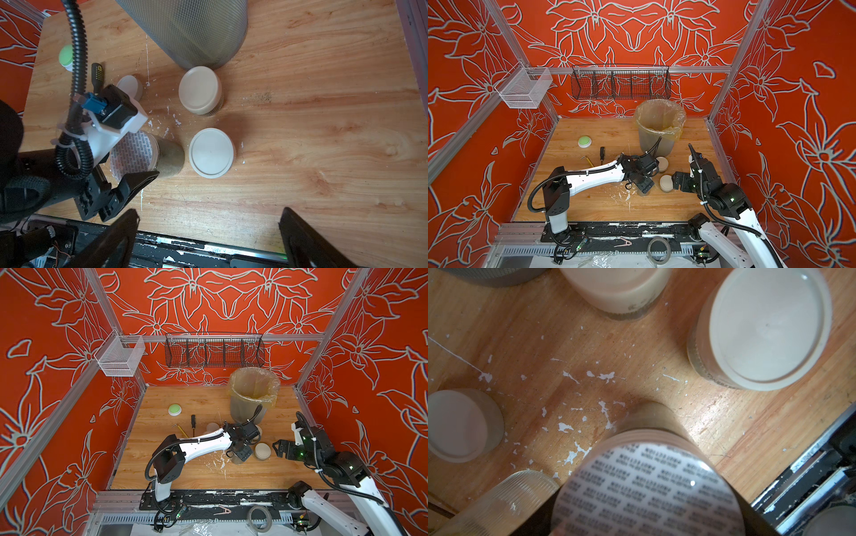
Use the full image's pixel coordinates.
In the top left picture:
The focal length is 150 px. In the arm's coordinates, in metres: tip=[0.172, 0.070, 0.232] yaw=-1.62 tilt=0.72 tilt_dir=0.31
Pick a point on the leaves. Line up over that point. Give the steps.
Leaves: pixel (170, 157)
Where the gripper would land: (242, 180)
Offset right in the picture ≈ -0.123 m
Offset up in the picture ≈ 0.040 m
Picture right, in the arm's axes = (cos(yaw), sin(yaw)) = (cos(-1.62), sin(-1.62)) = (-0.049, -0.999)
Picture up, in the arm's axes = (-sin(yaw), cos(yaw)) = (0.999, -0.049)
Move = offset right × picture right + offset up × picture up = -0.123 × (-0.049, -0.999) + 0.040 × (0.999, -0.049) = (0.046, 0.121) m
Goal = tip + move = (0.172, 0.070) + (0.046, 0.121) = (0.218, 0.191) m
Distance to move = √(0.046² + 0.121²) = 0.129 m
Lined up before the move (within 0.02 m)? 0.129 ≥ 0.02, so no
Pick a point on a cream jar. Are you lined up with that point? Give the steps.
Cream jar: pixel (210, 153)
Where the gripper would land: (242, 180)
Offset right in the picture ≈ -0.045 m
Offset up in the picture ≈ 0.047 m
Picture right, in the arm's axes = (cos(yaw), sin(yaw)) = (cos(-1.62), sin(-1.62)) = (-0.049, -0.999)
Picture up, in the arm's axes = (-sin(yaw), cos(yaw)) = (0.999, -0.049)
Move = offset right × picture right + offset up × picture up = -0.045 × (-0.049, -0.999) + 0.047 × (0.999, -0.049) = (0.049, 0.043) m
Goal = tip + move = (0.172, 0.070) + (0.049, 0.043) = (0.221, 0.113) m
Distance to move = √(0.049² + 0.043²) = 0.065 m
Lined up (within 0.02 m)? 0.065 ≥ 0.02, so no
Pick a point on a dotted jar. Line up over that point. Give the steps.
Dotted jar: pixel (134, 153)
Where the gripper would land: (242, 180)
Offset right in the picture ≈ -0.155 m
Offset up in the picture ≈ 0.044 m
Picture right, in the arm's axes = (cos(yaw), sin(yaw)) = (cos(-1.62), sin(-1.62)) = (-0.049, -0.999)
Picture up, in the arm's axes = (-sin(yaw), cos(yaw)) = (0.999, -0.049)
Move = offset right × picture right + offset up × picture up = -0.155 × (-0.049, -0.999) + 0.044 × (0.999, -0.049) = (0.052, 0.153) m
Goal = tip + move = (0.172, 0.070) + (0.052, 0.153) = (0.224, 0.223) m
Distance to move = √(0.052² + 0.153²) = 0.162 m
Lined up before the move (within 0.02 m)? 0.162 ≥ 0.02, so no
